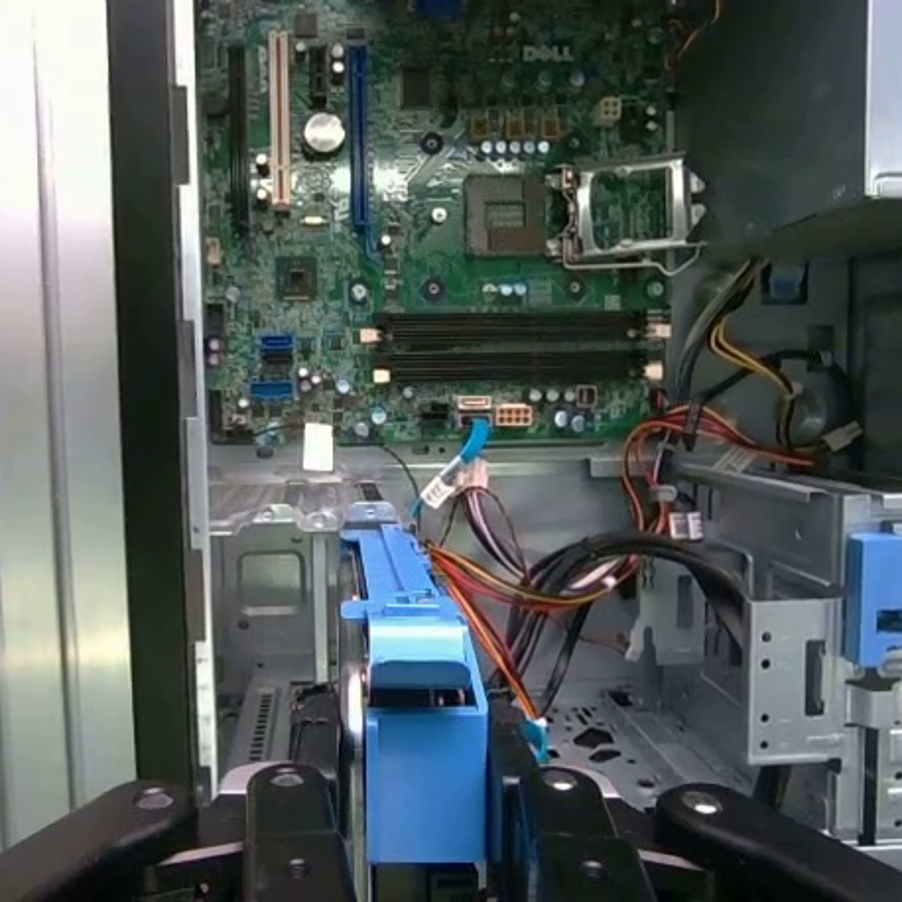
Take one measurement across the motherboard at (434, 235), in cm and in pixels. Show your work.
True size ≈ 21.8 cm
Edges: (434, 18), (434, 438)
Size in pixels = 438 - 18 = 420 px
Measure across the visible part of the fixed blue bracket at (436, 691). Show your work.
True size ≈ 2.0 cm
Edges: (369, 699), (480, 687)
Size in pixels = sqrt((480 - 369)^2 + (699 - 687)^2) = 112 px
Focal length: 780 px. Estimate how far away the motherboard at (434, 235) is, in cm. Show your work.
Distance = focal length * true size / size in pixels = 780 * 21.8 / 420 = 40.5 cm
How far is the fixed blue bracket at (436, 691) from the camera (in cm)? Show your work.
Distance = focal length * true size / size in pixels = 780 * 2.0 / 112 = 13.9 cm
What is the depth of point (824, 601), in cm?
27.7
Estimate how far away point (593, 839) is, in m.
0.09
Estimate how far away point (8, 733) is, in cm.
43.4
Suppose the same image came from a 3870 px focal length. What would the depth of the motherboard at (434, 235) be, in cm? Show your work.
Distance = focal length * true size / size in pixels = 3870 * 21.8 / 420 = 200.9 cm
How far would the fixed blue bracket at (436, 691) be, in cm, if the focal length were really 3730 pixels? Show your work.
Distance = focal length * true size / size in pixels = 3730 * 2.0 / 112 = 66.6 cm
